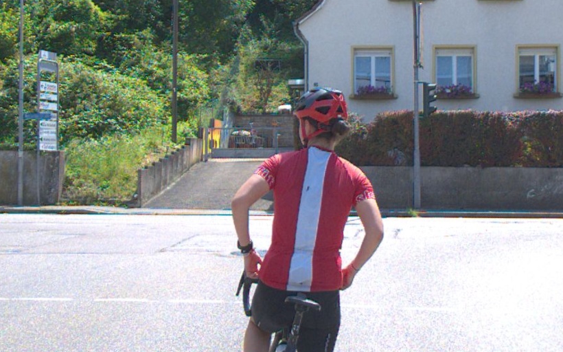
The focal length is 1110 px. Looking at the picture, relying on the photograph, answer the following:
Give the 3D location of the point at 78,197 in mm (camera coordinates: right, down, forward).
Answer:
(-5611, 564, 30705)

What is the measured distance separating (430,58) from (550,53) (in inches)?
150

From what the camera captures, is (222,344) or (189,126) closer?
(222,344)

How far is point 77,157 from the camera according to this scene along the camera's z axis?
3222 centimetres

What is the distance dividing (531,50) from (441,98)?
318 centimetres

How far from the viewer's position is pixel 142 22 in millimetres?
54115

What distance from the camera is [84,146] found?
3294 centimetres

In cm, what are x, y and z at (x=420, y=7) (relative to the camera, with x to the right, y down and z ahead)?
(360, -415, 2861)

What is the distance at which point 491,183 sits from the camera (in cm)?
2939

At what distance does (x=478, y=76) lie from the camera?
3475 cm

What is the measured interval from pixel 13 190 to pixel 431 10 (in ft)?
45.5

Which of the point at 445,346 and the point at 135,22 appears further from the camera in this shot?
the point at 135,22

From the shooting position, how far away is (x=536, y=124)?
29457 millimetres

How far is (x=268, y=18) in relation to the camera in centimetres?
6499

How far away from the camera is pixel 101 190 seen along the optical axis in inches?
1219

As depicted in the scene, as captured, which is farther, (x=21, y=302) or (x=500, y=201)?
(x=500, y=201)

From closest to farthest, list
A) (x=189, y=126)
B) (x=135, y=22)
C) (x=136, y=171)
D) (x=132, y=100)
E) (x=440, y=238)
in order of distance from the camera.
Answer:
(x=440, y=238) → (x=136, y=171) → (x=132, y=100) → (x=189, y=126) → (x=135, y=22)

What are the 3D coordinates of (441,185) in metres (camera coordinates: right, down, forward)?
(4.25, 0.26, 29.53)

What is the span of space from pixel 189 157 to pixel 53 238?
2105 cm

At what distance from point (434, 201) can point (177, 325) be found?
21.0 m

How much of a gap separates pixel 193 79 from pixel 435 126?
68.1 feet

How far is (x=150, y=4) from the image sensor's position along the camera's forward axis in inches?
2154

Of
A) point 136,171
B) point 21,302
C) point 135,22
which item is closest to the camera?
point 21,302
